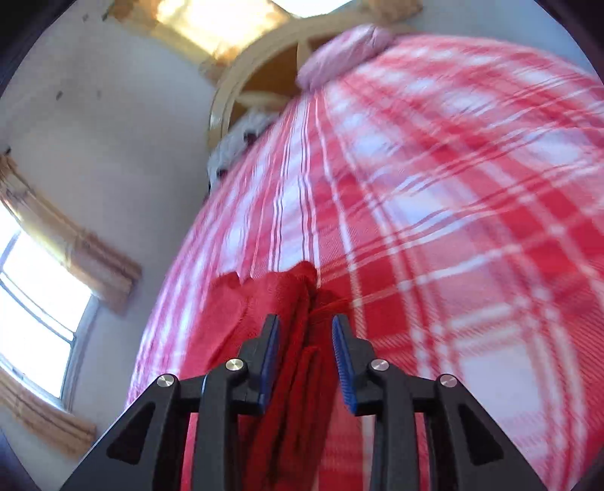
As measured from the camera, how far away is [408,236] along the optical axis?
178 mm

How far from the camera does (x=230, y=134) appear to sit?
123.2cm

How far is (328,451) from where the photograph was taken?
114mm

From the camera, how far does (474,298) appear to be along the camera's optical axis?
0.364 feet

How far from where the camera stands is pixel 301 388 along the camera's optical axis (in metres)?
0.137

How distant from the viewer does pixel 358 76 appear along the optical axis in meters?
0.640

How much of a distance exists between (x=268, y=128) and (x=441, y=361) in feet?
4.416

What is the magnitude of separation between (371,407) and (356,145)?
14.32 inches

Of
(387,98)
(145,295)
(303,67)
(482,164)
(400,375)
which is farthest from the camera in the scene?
(145,295)

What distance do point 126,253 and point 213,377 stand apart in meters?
1.865

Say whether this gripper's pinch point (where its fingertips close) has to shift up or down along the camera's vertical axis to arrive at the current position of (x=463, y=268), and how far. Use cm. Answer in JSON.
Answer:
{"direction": "up", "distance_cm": 3.1}

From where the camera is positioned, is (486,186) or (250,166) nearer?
(486,186)

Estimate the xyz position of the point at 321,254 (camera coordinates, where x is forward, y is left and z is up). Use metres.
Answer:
(0.250, -0.019, 0.006)

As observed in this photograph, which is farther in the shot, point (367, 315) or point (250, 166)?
point (250, 166)

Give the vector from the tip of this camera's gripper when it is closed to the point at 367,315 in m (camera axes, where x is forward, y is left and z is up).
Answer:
(0.034, -0.046, -0.005)

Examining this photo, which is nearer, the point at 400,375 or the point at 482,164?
the point at 400,375

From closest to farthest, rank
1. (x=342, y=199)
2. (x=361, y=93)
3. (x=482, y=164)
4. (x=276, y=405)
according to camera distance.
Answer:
(x=276, y=405) < (x=482, y=164) < (x=342, y=199) < (x=361, y=93)

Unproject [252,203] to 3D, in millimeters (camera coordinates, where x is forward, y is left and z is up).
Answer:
(532, 122, 134)

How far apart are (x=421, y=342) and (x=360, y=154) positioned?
10.94 inches

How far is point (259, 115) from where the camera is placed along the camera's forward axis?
45.58 inches

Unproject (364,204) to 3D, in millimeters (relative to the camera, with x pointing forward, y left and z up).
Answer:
(245, -66, 61)

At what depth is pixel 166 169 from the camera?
71.59 inches

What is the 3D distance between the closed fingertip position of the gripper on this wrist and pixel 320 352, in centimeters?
3.8

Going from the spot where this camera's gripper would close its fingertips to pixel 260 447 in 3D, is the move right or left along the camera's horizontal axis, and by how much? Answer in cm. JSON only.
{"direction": "left", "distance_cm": 2.9}

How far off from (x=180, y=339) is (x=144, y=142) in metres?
2.114

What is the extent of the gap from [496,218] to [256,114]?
140.9 centimetres

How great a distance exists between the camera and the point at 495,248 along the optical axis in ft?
0.378
